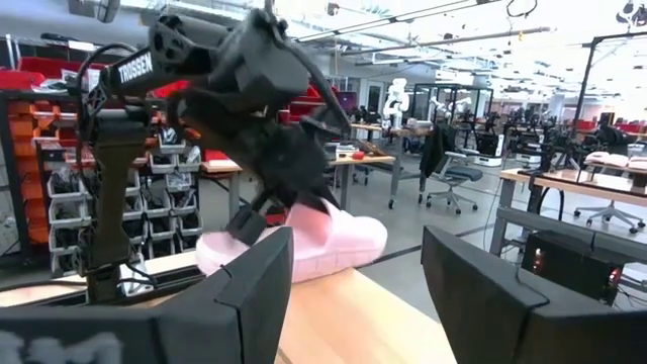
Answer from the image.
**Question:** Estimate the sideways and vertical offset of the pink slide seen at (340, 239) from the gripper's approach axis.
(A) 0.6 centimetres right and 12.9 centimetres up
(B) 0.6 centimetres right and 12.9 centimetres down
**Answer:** B

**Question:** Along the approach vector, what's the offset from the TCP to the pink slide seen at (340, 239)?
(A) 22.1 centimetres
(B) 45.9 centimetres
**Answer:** A

